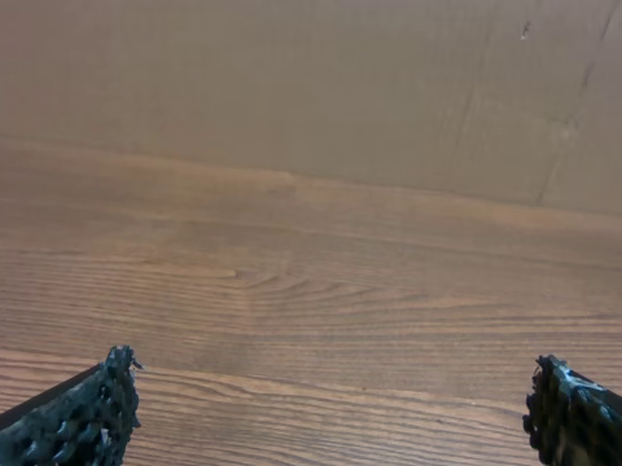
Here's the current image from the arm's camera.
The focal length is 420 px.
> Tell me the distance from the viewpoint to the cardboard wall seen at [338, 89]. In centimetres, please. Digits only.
56.3
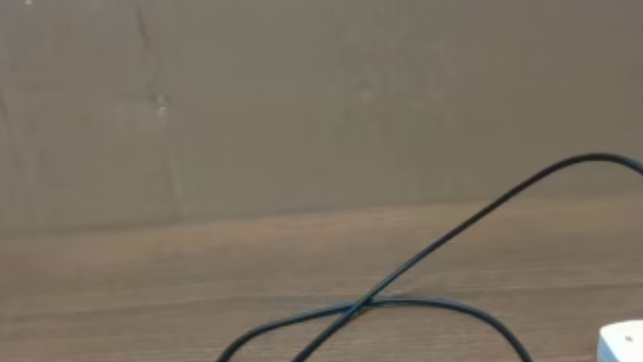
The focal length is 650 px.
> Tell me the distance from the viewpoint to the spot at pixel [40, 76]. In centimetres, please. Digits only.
60.6
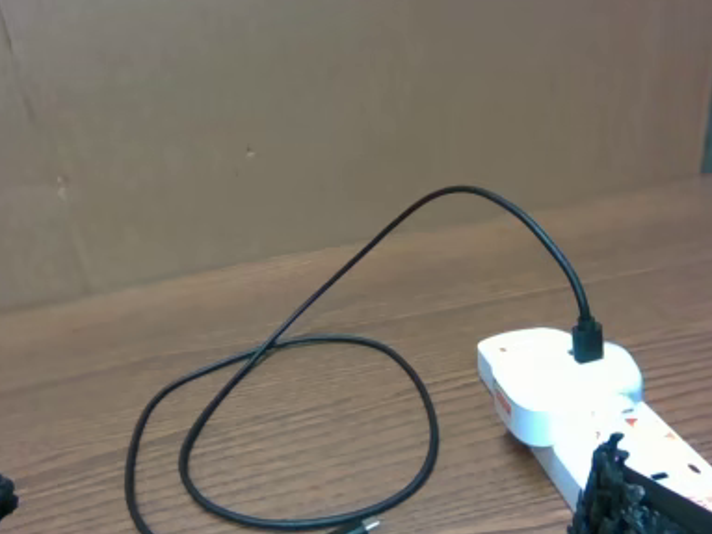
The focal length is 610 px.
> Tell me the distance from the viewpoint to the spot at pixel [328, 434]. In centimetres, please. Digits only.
37.7
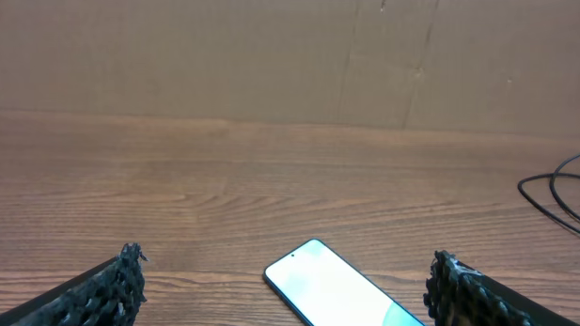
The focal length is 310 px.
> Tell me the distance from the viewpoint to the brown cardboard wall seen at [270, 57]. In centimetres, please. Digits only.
56.3
